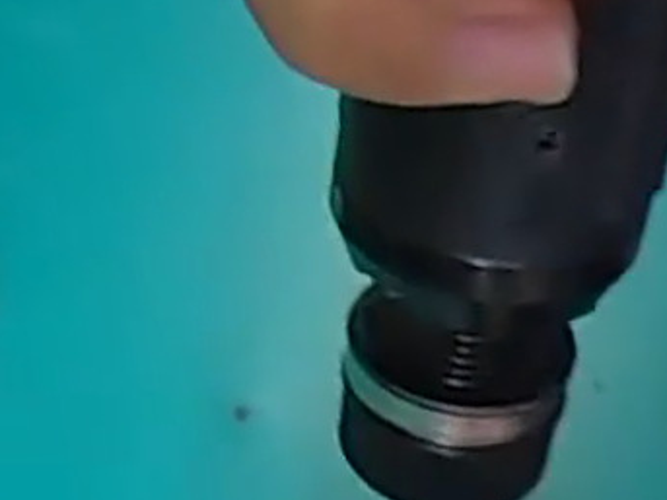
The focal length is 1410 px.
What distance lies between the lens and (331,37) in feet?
0.374

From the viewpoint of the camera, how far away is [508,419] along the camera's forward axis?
5.95 inches

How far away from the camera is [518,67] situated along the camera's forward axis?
0.374 ft

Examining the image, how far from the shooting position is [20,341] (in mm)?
308

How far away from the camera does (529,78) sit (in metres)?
0.115
